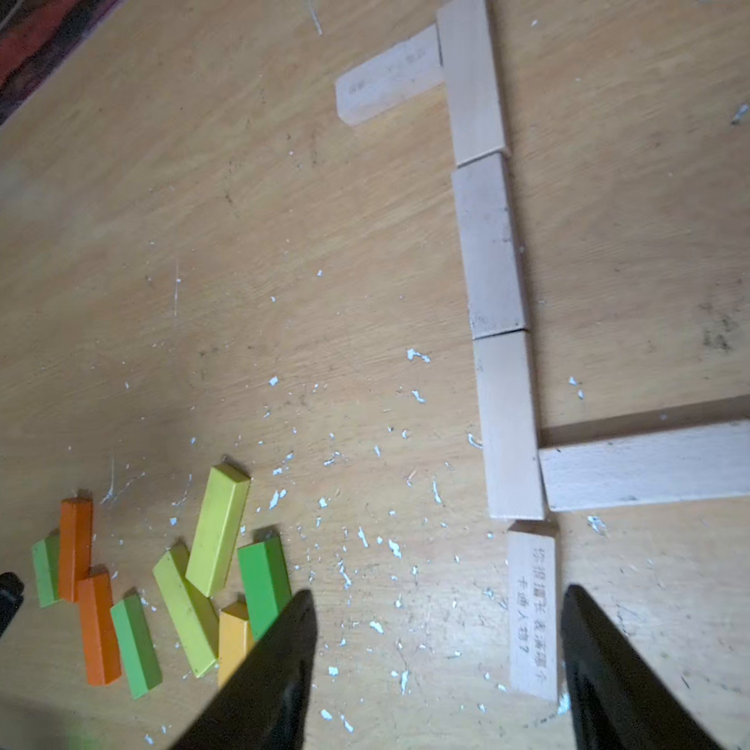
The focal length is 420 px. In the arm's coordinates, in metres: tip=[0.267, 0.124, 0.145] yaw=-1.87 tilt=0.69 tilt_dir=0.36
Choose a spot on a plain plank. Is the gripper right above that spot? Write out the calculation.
Plain plank: at (694, 462)
Going straight down, the gripper lands at: (543, 498)
Gap right in the picture ~ 0.064 m
Gap up in the picture ~ 0.021 m
Picture right, in the arm's axes = (cos(yaw), sin(yaw)) = (cos(-1.87), sin(-1.87)) = (-0.295, -0.956)
Picture up, in the arm's axes = (-sin(yaw), cos(yaw)) = (0.956, -0.295)
Move = gap right * picture right + gap up * picture up = 0.064 * (-0.295, -0.956) + 0.021 * (0.956, -0.295) = (0.001, -0.067) m
Goal = tip + move = (0.267, 0.124) + (0.001, -0.067) = (0.268, 0.057) m
Length of the move = sqrt(0.001**2 + (-0.067)**2) = 0.067 m
Lined up (within 0.02 m)? 0.067 >= 0.02, so no
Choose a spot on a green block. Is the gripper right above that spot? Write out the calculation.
Green block: at (140, 665)
Going straight down, the gripper lands at: (543, 498)
Gap right in the picture ~ -0.336 m
Gap up in the picture ~ -0.164 m
Picture right, in the arm's axes = (cos(yaw), sin(yaw)) = (cos(-1.87), sin(-1.87)) = (-0.295, -0.956)
Picture up, in the arm's axes = (-sin(yaw), cos(yaw)) = (0.956, -0.295)
Move = gap right * picture right + gap up * picture up = -0.336 * (-0.295, -0.956) + (-0.164) * (0.956, -0.295) = (-0.058, 0.370) m
Goal = tip + move = (0.267, 0.124) + (-0.058, 0.370) = (0.209, 0.494) m
Length of the move = sqrt((-0.058)**2 + 0.370**2) = 0.375 m
Lined up (within 0.02 m)? 0.375 >= 0.02, so no
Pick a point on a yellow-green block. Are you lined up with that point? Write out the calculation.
Yellow-green block: at (228, 485)
Going straight down, the gripper lands at: (543, 498)
Gap right in the picture ~ -0.227 m
Gap up in the picture ~ -0.014 m, after correcting for the viewing angle (in raw pixels, the point is above the landing spot)
Picture right, in the arm's axes = (cos(yaw), sin(yaw)) = (cos(-1.87), sin(-1.87)) = (-0.295, -0.956)
Picture up, in the arm's axes = (-sin(yaw), cos(yaw)) = (0.956, -0.295)
Move = gap right * picture right + gap up * picture up = -0.227 * (-0.295, -0.956) + (-0.014) * (0.956, -0.295) = (0.054, 0.221) m
Goal = tip + move = (0.267, 0.124) + (0.054, 0.221) = (0.321, 0.345) m
Length of the move = sqrt(0.054**2 + 0.221**2) = 0.228 m
Lined up (within 0.02 m)? 0.228 >= 0.02, so no
